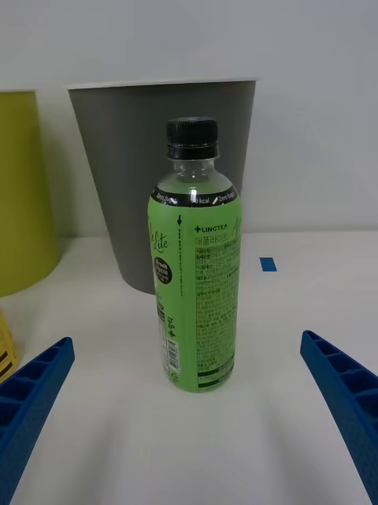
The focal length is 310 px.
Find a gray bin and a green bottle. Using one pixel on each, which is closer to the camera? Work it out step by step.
Gray bin: at (125, 143), depth ≈ 28.2 cm
Green bottle: at (194, 223), depth ≈ 18.0 cm
Compare the depths: 18.0 < 28.2
Closer: green bottle
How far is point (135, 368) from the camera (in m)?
0.279
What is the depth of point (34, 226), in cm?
38.6
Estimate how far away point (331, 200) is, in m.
0.497
